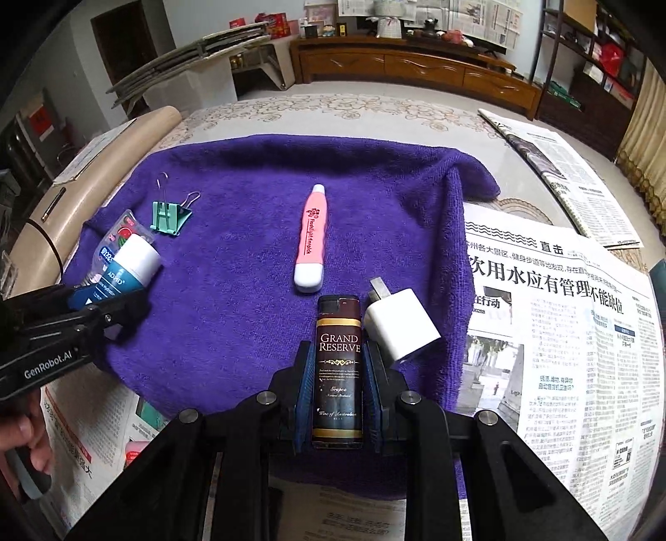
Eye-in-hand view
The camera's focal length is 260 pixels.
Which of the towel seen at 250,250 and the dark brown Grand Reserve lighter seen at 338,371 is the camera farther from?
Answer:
towel
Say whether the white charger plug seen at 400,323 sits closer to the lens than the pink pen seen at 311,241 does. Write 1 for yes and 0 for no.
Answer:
1
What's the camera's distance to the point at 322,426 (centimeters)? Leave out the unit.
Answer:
9.3
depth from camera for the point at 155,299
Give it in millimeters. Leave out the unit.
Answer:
155
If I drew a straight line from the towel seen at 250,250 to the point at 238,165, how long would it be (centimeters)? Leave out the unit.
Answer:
10.5
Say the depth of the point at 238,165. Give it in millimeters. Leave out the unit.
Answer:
211
